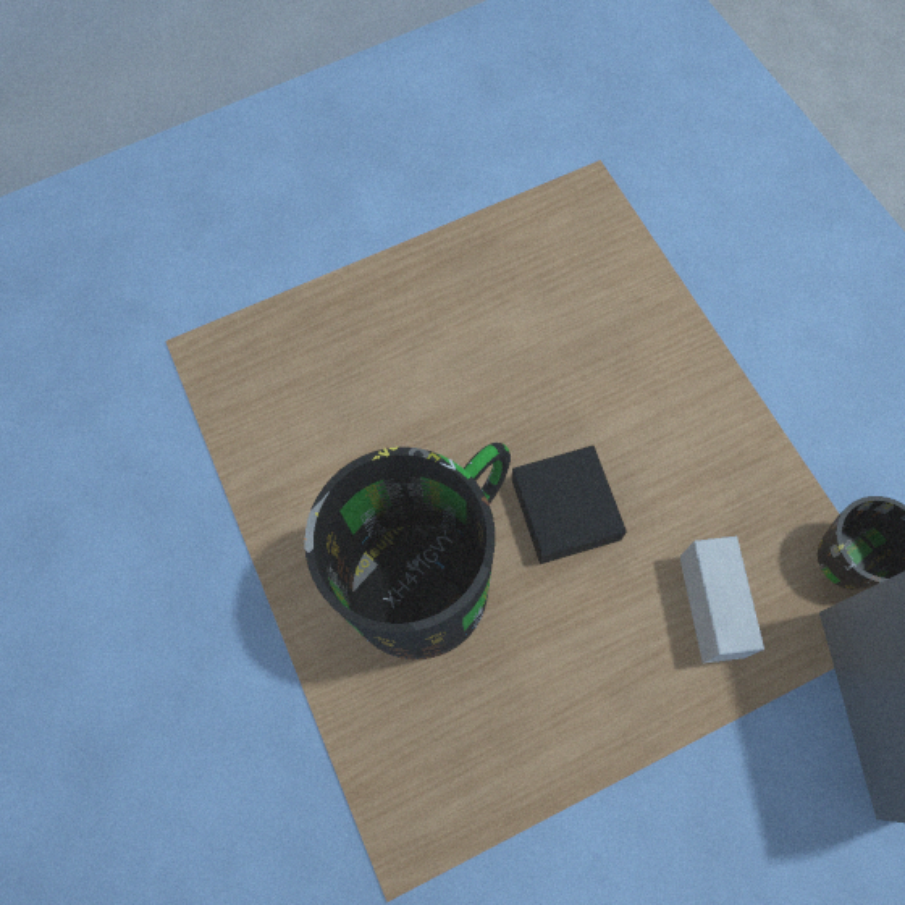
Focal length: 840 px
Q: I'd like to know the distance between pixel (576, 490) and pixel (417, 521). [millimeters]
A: 103
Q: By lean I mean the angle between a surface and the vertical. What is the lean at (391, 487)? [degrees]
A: 1
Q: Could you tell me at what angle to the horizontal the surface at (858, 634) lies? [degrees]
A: 90
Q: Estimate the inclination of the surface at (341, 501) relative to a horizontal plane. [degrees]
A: 89
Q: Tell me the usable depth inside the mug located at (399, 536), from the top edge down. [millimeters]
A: 122
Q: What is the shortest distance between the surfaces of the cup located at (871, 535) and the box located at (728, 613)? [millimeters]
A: 54
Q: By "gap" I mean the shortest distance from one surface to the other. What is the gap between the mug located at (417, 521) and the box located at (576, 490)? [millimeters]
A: 18
